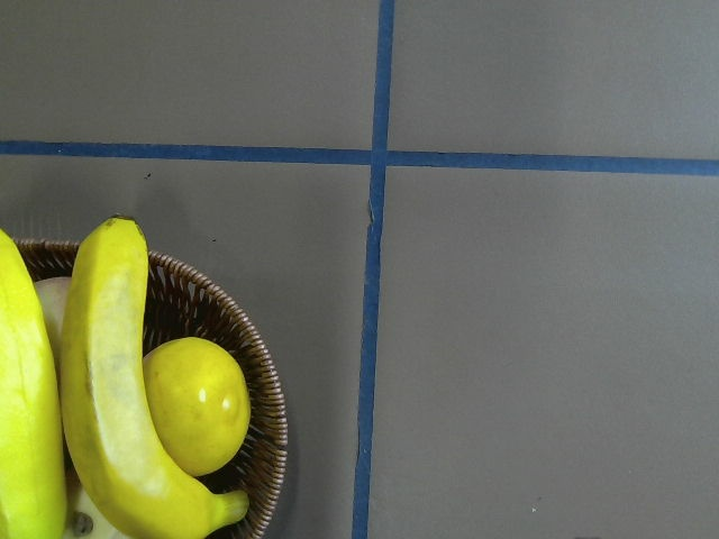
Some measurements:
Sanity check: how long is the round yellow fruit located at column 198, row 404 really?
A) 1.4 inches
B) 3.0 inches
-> B
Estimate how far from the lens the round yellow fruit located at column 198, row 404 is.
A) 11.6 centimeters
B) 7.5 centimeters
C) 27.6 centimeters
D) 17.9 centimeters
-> C
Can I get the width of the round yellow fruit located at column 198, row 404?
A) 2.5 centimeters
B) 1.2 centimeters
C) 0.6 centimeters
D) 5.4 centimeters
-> D
